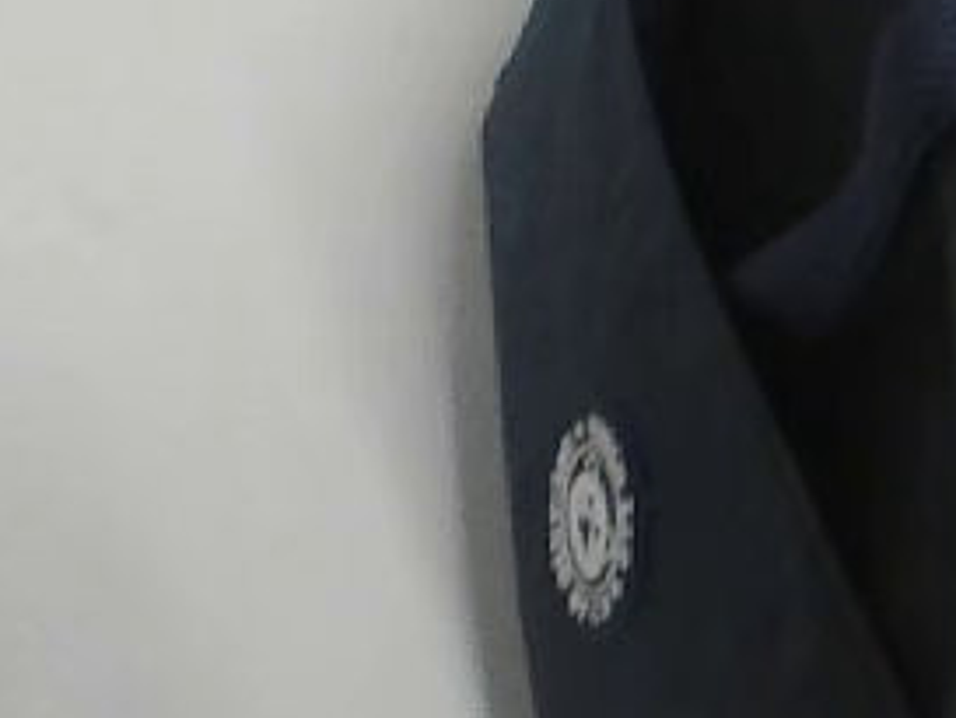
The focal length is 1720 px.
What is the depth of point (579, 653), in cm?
29.7
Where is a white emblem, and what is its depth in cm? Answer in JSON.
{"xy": [590, 502], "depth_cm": 29.4}
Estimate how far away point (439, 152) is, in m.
0.428
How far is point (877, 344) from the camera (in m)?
0.219
